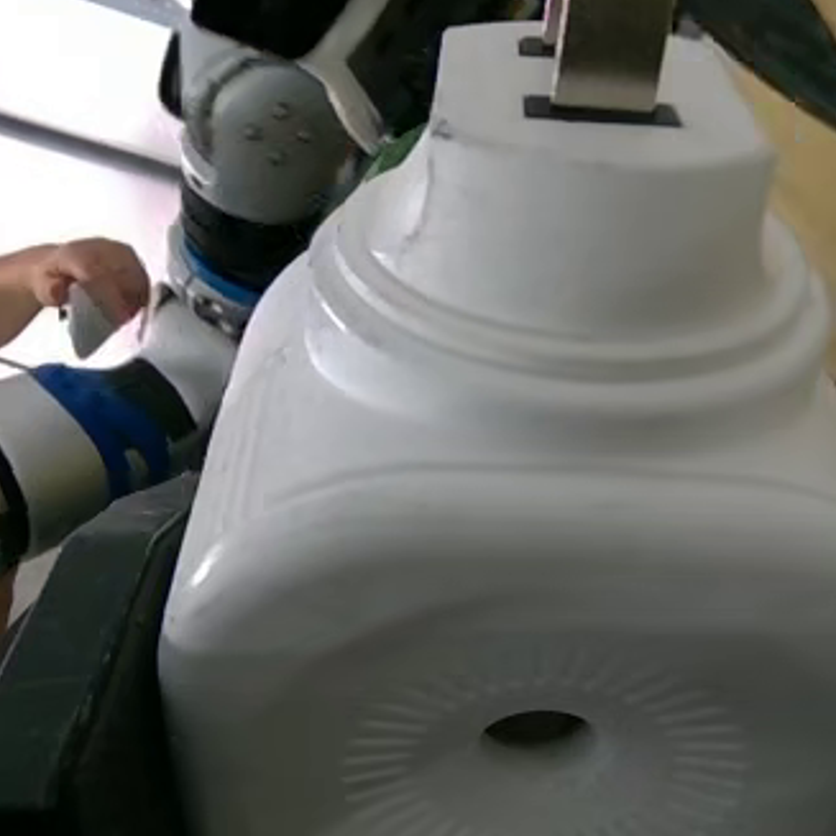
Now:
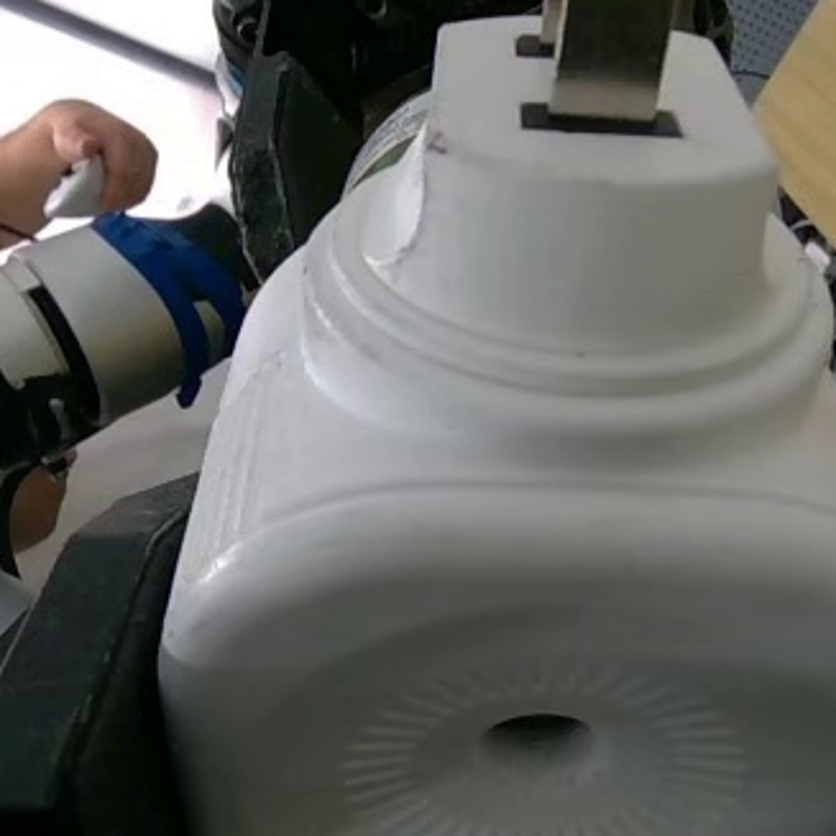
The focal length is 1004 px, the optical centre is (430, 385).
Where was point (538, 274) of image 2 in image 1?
moved
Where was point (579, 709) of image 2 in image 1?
on the gripper
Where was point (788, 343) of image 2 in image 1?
on the gripper
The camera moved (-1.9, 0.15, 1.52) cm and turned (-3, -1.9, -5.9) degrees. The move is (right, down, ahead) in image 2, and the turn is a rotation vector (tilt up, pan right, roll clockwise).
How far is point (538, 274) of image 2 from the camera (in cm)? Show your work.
In image 1: it moved, so can't triangulate
Depth: about 6.1 cm
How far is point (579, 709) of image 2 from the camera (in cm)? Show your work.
In image 1: it moves with the camera, so can't triangulate
Depth: about 6.9 cm
